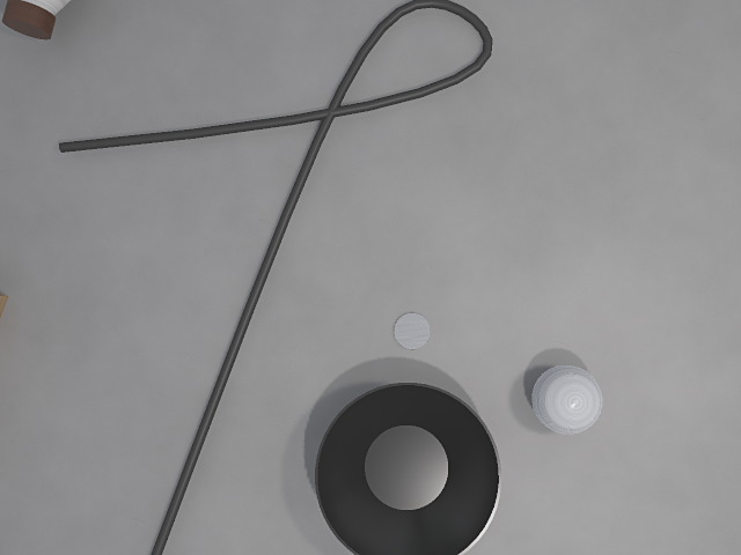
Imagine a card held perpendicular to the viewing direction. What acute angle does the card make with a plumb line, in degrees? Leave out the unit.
85

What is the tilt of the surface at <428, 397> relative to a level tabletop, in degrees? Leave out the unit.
49

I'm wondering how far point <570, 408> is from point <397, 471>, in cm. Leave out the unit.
11.7

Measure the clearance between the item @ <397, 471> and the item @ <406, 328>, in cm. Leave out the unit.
3.7

